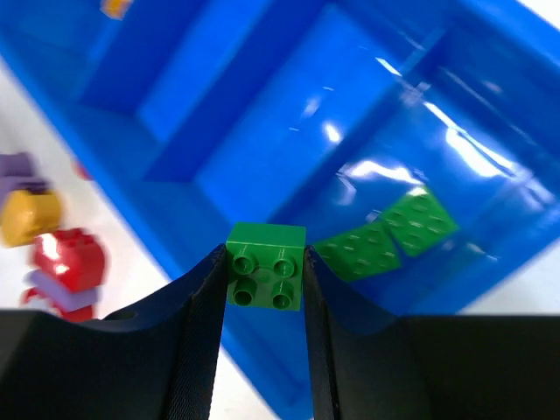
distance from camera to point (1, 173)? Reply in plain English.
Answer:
Along the camera's viewing axis, point (1, 173) is 33.1 cm out.
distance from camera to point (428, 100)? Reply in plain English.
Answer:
Along the camera's viewing axis, point (428, 100) is 20.6 cm out.
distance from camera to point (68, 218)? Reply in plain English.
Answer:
Along the camera's viewing axis, point (68, 218) is 34.4 cm out.
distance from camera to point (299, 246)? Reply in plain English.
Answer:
Along the camera's viewing axis, point (299, 246) is 13.5 cm out.
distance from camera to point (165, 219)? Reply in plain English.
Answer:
Along the camera's viewing axis, point (165, 219) is 21.5 cm out.
